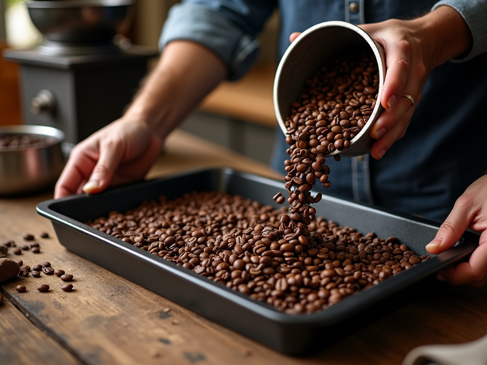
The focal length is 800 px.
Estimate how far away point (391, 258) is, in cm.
71.1
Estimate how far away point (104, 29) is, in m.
1.073
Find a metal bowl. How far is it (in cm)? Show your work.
Location: (315, 59)
Edges: (315, 25), (340, 155)
Apparent size = √((340 − 315)² + (155 − 25)²) = 132 px
Real size ≈ 12.4 cm
Distance = focal length × real size / apparent size = 800 × 12.4 / 132 = 75.2 cm
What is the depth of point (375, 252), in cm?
72.2
